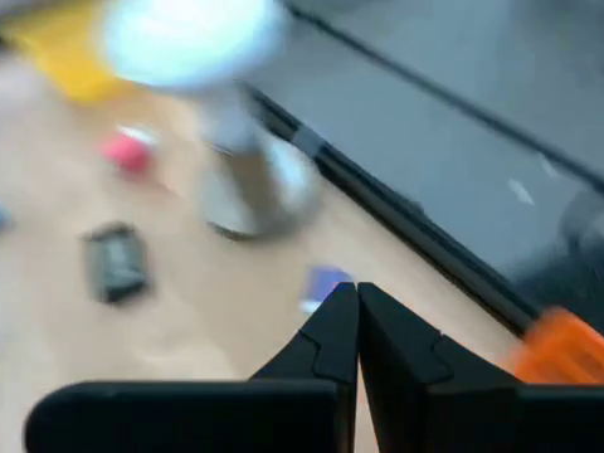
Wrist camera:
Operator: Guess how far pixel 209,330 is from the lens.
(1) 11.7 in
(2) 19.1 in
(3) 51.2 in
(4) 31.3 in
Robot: (1) 11.7 in
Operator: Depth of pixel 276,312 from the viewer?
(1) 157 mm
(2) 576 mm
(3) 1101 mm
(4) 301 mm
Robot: (4) 301 mm
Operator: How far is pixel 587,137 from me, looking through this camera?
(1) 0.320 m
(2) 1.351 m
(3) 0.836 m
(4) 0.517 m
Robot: (2) 1.351 m
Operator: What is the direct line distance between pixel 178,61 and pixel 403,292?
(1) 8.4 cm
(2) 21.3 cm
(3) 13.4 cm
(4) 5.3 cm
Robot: (2) 21.3 cm
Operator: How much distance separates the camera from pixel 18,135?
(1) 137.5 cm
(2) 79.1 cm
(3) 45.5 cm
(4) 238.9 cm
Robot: (3) 45.5 cm
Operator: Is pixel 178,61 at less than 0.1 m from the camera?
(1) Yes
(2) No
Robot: (2) No
